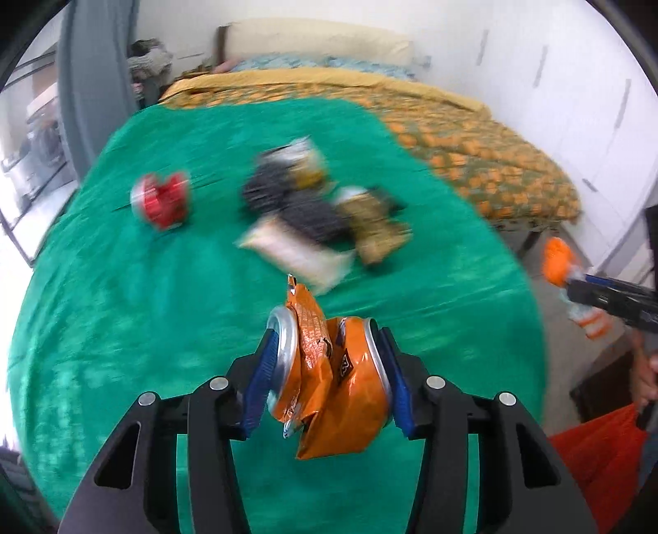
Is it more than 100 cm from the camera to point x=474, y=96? yes
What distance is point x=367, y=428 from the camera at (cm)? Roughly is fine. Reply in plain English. 8 cm.
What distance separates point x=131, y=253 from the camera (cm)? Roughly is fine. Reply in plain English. About 20 cm.
